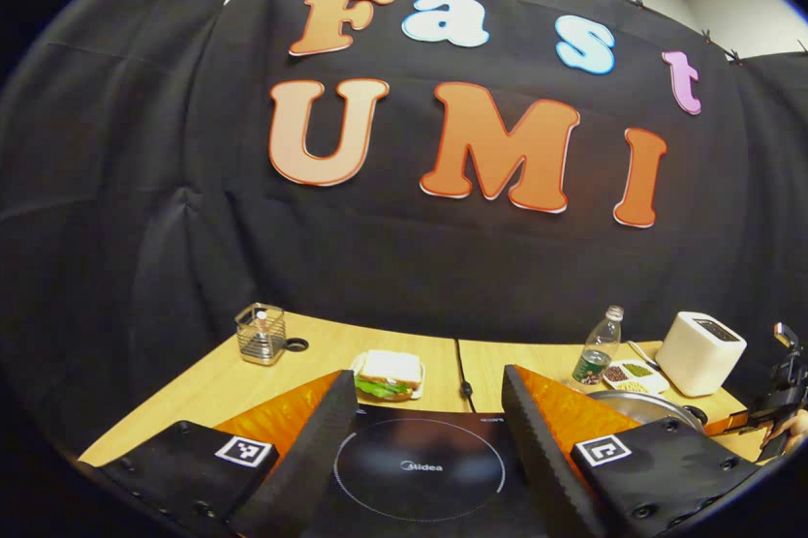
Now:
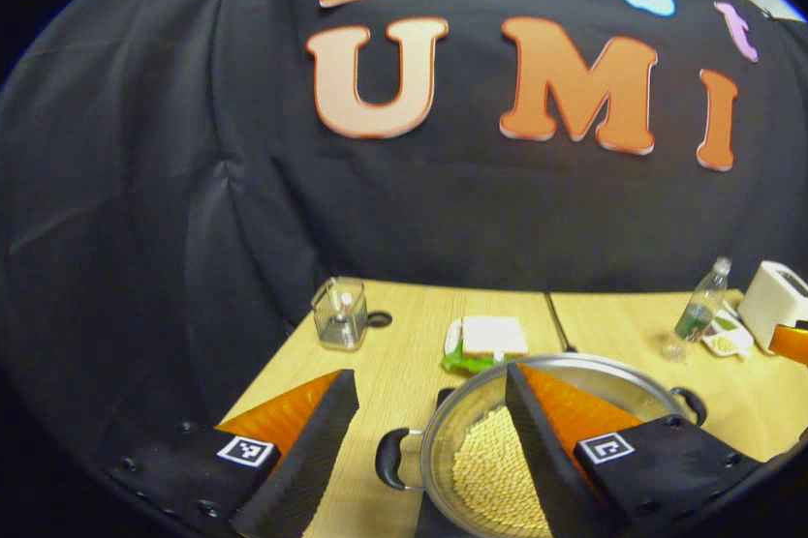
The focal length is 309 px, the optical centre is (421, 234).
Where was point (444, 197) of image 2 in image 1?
[366, 243]
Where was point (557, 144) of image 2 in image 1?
[472, 203]
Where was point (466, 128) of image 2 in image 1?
[394, 182]
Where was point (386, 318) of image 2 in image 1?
[303, 345]
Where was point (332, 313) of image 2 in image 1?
[256, 333]
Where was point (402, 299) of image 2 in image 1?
[322, 331]
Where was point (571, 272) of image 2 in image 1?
[477, 319]
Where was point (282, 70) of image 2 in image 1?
[248, 110]
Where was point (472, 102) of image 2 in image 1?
[401, 158]
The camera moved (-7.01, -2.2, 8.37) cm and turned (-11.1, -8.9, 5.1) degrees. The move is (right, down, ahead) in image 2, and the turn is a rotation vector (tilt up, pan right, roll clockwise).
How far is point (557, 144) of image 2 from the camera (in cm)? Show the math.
Same point in image 1: (472, 203)
Lens distortion: too large to triangulate
Estimated depth ≈ 56.0 cm
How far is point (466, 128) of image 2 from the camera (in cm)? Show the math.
Same point in image 1: (394, 182)
Lens distortion: too large to triangulate
Estimated depth ≈ 57.8 cm
